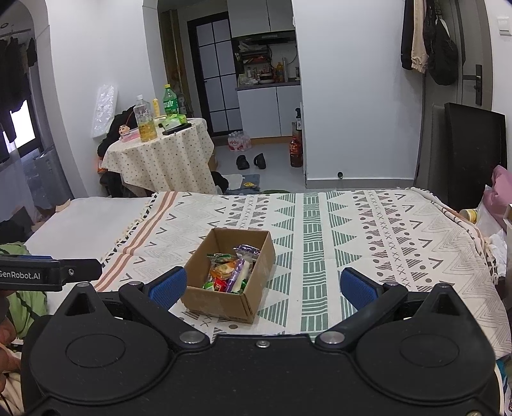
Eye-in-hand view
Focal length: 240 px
(1) If you covered the left half of this photo with your hand, would most of the dotted cream cloth at pixel (173, 162) still be visible?
Solution: no
(2) If arms enter from the left and right edges of the photo and the nearer arm always does the grasp, should the left arm take the dotted cream cloth at pixel (173, 162)?
Solution: yes
